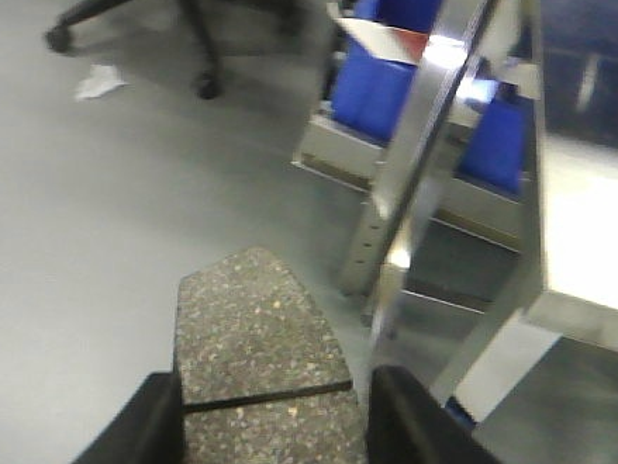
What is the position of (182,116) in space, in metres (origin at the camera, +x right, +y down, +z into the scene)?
(-0.278, -0.255, 1.517)

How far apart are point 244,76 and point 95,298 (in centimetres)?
70.3

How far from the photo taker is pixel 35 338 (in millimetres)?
1126

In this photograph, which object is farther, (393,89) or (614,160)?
(393,89)

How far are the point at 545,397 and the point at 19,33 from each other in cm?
135.8

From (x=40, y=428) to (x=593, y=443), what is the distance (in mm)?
933

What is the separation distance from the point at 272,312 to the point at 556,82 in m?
0.51

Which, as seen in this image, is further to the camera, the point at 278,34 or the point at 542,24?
the point at 278,34

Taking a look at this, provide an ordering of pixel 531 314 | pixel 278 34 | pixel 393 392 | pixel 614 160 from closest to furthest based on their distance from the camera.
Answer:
pixel 393 392 → pixel 531 314 → pixel 614 160 → pixel 278 34

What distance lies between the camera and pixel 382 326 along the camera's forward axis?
3.988 ft

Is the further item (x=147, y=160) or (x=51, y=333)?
(x=147, y=160)

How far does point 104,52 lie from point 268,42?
408 millimetres

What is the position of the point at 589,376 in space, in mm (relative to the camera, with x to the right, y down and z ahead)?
(523, 271, 1336)

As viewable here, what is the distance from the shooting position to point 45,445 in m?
1.02

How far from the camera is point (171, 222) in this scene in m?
1.33

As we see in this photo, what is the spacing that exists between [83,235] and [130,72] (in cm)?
46.9

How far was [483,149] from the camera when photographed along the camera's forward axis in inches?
48.40

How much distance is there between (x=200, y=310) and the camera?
15.0 centimetres

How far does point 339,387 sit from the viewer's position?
0.12 metres

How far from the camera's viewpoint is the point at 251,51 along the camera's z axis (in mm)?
1718

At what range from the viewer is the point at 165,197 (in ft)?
4.48

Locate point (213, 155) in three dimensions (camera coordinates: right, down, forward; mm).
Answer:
(-203, -163, 1466)

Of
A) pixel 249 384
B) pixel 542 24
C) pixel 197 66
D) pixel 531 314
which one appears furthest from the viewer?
pixel 197 66
